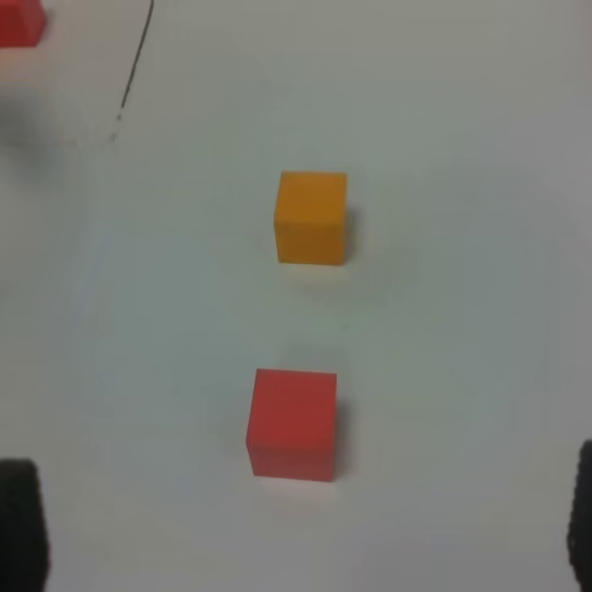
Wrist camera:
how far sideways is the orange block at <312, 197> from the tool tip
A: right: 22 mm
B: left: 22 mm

A: right: 22 mm

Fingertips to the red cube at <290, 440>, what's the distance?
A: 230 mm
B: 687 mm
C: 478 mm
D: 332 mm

A: 230 mm

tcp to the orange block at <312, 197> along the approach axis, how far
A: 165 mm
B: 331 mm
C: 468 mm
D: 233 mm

B: 331 mm

